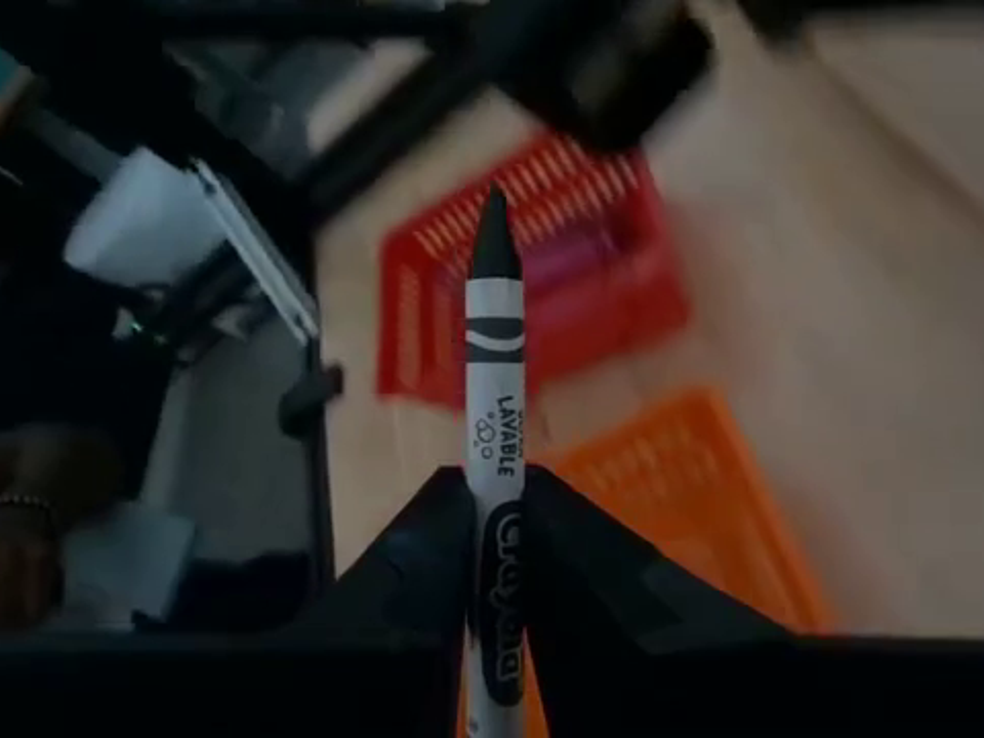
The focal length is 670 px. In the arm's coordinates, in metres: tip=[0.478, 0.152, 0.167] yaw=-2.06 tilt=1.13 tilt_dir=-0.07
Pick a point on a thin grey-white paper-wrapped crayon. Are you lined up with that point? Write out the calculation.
Thin grey-white paper-wrapped crayon: pixel (490, 390)
Spot straight below the gripper: (806, 659)
Error right in the image ~ 0.015 m, after correcting for the viewing angle (in raw pixels, the point is left of the landing spot)
Error up in the image ~ 0.002 m
Image right, in the arm's axes = (cos(yaw), sin(yaw)) = (cos(-2.06), sin(-2.06)) = (-0.470, -0.883)
Image up, in the arm's axes = (-sin(yaw), cos(yaw)) = (0.883, -0.470)
Move = error right * image right + error up * image up = 0.015 * (-0.470, -0.883) + 0.002 * (0.883, -0.470) = (-0.005, -0.014) m
Target = tip + move = (0.478, 0.152) + (-0.005, -0.014) = (0.473, 0.138) m
Distance to move = sqrt((-0.005)**2 + (-0.014)**2) = 0.015 m
Lined up (within 0.02 m)? 0.015 < 0.02, so yes
